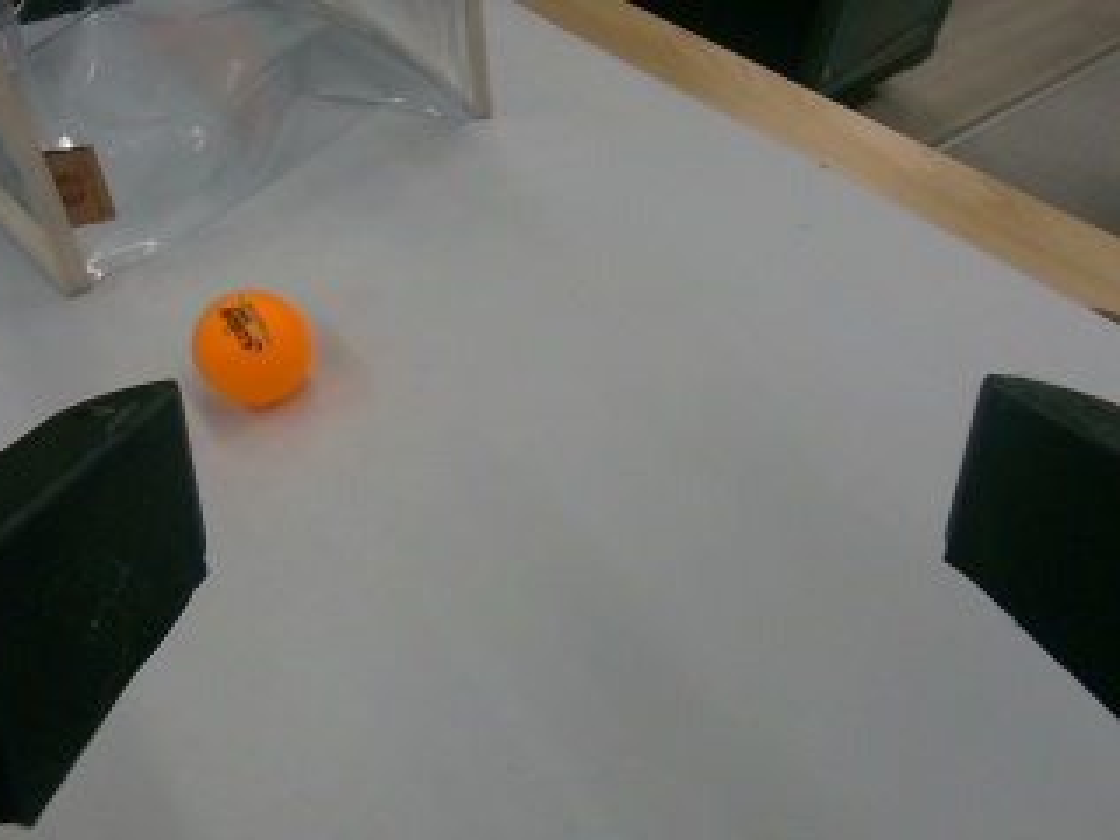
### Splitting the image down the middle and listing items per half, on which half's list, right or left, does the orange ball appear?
left

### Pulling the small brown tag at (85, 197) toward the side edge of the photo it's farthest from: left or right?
right

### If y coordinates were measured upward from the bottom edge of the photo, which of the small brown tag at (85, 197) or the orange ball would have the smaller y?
the orange ball

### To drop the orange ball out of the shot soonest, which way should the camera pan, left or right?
right

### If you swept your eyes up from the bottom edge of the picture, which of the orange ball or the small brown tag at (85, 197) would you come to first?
the orange ball

